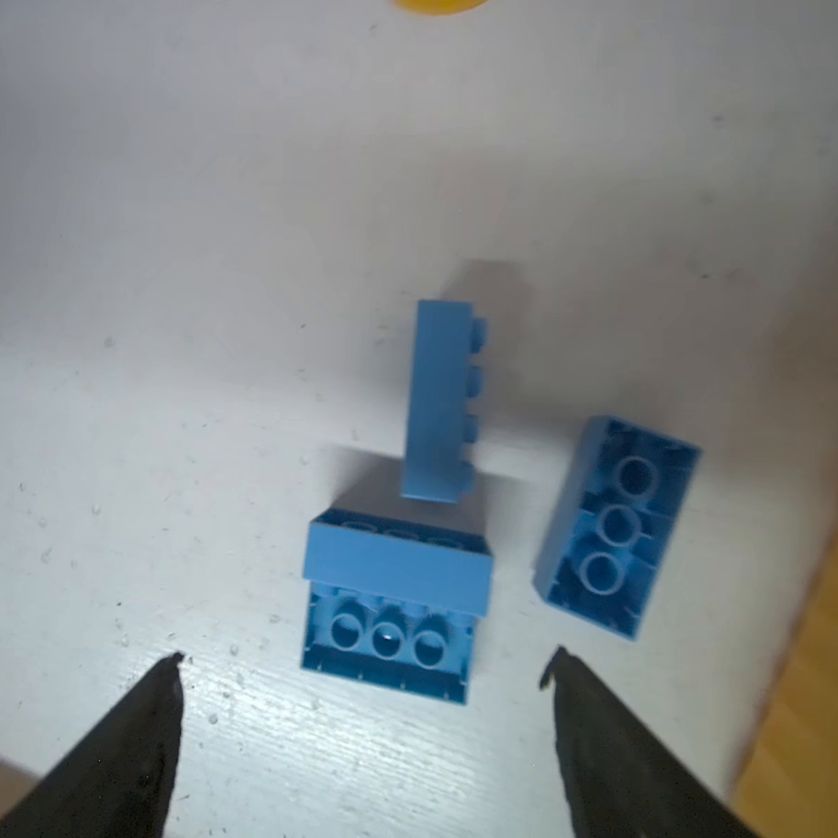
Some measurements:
Q: Question for the scene: gripper goes 16 centimeters ahead in its facing direction — is the blue rectangular plastic brick at (x=626, y=487) still beyond it? (yes/no)
A: no
Q: How far to the side of the end effector does the blue rectangular plastic brick at (x=626, y=487) lie?
A: right by 9.0 centimeters
